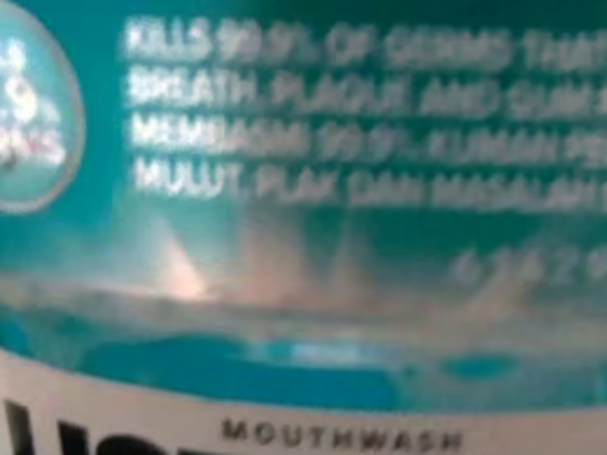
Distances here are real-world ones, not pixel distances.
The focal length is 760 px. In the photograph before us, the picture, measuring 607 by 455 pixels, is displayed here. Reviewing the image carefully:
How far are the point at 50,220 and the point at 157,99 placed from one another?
12 mm

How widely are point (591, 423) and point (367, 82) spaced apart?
28 mm

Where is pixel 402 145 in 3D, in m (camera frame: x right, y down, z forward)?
(0.006, -0.005, 0.046)

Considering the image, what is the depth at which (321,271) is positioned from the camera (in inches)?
1.90

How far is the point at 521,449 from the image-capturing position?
50 millimetres

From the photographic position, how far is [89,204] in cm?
5.1

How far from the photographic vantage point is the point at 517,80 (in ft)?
0.145

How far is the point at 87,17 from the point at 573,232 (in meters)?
0.033

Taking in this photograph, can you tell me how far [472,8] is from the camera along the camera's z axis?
44 millimetres

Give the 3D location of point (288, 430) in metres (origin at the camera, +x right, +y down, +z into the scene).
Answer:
(-0.001, 0.014, 0.051)

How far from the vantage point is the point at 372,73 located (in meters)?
0.045

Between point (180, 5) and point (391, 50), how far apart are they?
0.013m

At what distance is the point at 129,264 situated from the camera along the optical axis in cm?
5.1

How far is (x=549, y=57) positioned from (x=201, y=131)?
0.071ft

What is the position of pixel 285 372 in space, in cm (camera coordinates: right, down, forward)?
(-0.1, 1.0, 5.0)

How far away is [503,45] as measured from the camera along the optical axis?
0.044 m

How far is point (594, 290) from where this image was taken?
48 mm
